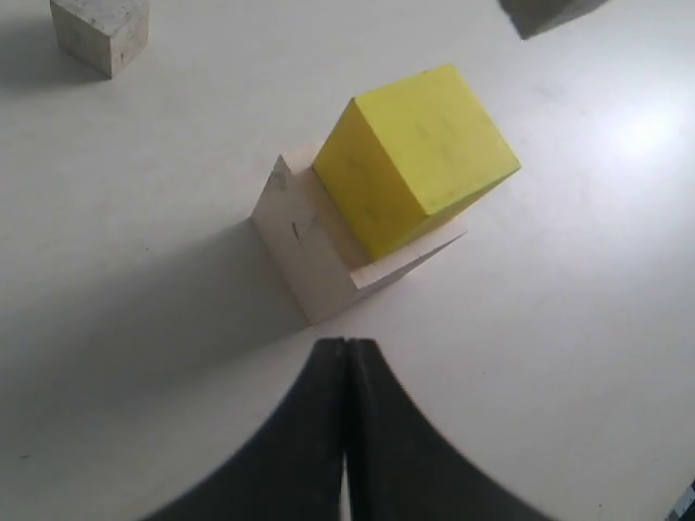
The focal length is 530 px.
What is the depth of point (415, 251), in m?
0.28
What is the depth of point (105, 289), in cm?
29.3
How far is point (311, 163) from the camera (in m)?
0.28
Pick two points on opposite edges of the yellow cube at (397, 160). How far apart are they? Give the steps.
Real span ≈ 8.2 cm
Edges: (334, 200), (481, 108)
Span in the image = sqrt((481 - 334)^2 + (200 - 108)^2) = 173 px
